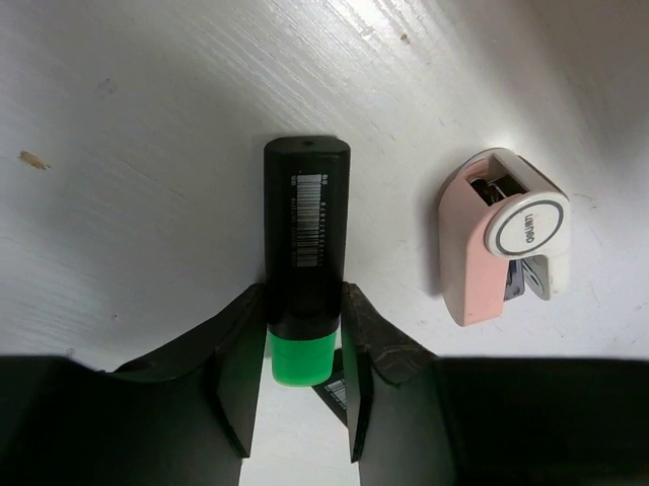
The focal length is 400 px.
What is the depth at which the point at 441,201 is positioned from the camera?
13.3 centimetres

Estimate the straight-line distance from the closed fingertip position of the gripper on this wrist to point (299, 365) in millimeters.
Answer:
30

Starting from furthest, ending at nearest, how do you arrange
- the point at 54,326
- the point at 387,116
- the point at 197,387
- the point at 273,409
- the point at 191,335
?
the point at 273,409, the point at 54,326, the point at 387,116, the point at 191,335, the point at 197,387

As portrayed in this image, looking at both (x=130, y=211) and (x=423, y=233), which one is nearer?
(x=130, y=211)

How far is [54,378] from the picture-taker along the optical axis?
0.038 m

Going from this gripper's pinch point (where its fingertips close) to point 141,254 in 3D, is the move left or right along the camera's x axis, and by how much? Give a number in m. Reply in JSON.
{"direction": "left", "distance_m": 0.051}

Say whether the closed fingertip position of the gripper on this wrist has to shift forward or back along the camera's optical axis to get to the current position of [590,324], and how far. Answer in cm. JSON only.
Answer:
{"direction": "forward", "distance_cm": 6.8}

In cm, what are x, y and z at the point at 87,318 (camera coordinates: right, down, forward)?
(-8.2, 2.6, 14.1)

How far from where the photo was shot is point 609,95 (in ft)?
0.411

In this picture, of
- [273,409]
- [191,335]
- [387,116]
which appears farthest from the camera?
[273,409]

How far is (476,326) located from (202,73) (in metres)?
0.166

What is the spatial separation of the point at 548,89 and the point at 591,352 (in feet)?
0.631

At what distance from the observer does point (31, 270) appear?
0.405 feet

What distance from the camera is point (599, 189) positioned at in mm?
151

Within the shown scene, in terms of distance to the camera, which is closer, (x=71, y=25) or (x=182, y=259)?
(x=71, y=25)

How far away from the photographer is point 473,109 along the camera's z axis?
0.119 m

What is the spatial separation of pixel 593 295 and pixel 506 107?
13.2 cm

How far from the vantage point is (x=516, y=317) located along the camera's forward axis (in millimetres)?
197

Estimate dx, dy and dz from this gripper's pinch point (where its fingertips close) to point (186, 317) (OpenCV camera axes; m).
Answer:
(-0.044, 0.010, 0.001)

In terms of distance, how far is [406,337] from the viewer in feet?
0.303

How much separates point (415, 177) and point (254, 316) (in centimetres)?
6.8

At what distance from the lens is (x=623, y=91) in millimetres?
125

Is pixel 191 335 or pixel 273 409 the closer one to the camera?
pixel 191 335

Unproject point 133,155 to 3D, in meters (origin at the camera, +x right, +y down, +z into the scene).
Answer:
(-0.050, -0.025, 0.107)

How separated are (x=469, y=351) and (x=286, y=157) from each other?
0.158 metres

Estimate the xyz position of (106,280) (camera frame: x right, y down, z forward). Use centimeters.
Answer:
(-7.0, 1.1, 13.2)
